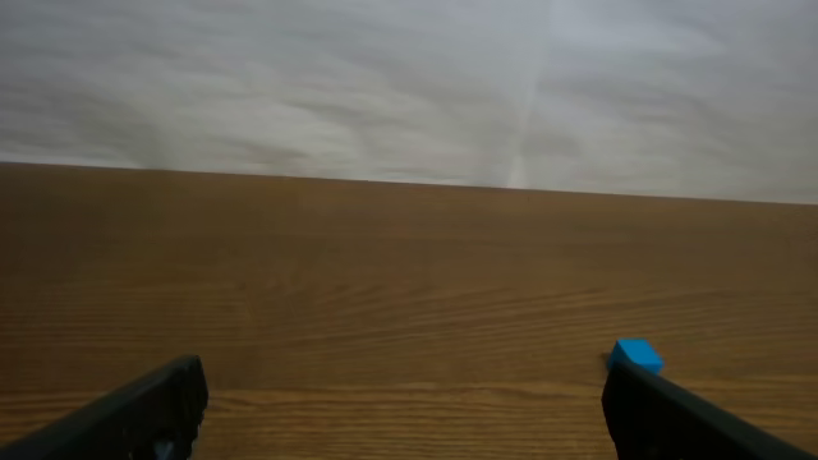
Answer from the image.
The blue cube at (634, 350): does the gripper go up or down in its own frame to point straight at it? Down.
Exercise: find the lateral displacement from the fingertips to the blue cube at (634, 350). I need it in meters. Right 0.177 meters.
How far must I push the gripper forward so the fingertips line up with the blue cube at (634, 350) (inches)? 7.7 inches.
